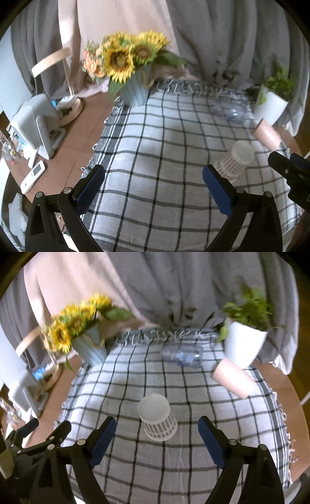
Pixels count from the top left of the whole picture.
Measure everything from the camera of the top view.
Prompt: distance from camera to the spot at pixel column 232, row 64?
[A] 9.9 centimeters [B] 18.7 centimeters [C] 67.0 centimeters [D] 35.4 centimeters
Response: [D] 35.4 centimeters

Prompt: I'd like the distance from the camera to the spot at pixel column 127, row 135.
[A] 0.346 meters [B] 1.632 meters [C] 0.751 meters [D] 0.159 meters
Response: [A] 0.346 meters

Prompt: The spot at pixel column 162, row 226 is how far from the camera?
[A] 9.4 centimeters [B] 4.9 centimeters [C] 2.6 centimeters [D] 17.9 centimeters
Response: [D] 17.9 centimeters

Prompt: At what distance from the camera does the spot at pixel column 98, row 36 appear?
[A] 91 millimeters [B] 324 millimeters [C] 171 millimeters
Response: [B] 324 millimeters

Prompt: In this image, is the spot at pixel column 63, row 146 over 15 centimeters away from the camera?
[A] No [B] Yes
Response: [B] Yes

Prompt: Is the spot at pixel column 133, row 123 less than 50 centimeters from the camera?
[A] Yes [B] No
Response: [A] Yes

